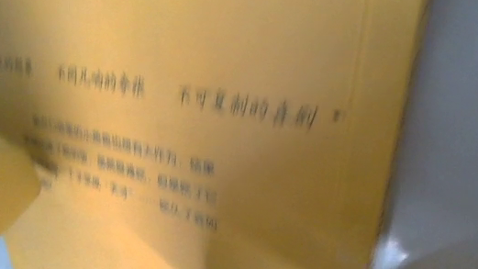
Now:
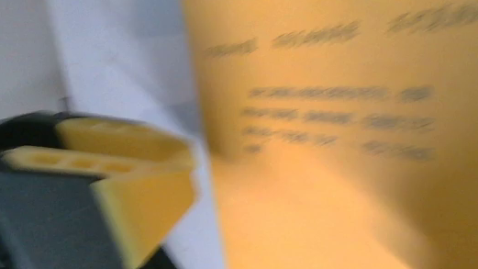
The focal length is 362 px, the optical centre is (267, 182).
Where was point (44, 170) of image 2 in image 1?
out of view
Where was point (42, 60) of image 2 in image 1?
out of view
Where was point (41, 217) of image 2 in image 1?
out of view
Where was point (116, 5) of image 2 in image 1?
out of view
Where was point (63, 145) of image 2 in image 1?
out of view
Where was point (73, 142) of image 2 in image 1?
out of view
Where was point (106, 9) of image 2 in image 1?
out of view
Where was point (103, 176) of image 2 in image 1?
out of view
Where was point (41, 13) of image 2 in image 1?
out of view
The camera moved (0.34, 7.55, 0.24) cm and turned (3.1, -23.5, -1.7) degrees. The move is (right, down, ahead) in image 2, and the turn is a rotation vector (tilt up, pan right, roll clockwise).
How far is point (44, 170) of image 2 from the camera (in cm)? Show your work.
In image 1: out of view, so can't triangulate
Depth ≈ 11.4 cm
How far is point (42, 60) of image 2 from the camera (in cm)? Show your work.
In image 1: out of view, so can't triangulate
Depth ≈ 48.9 cm
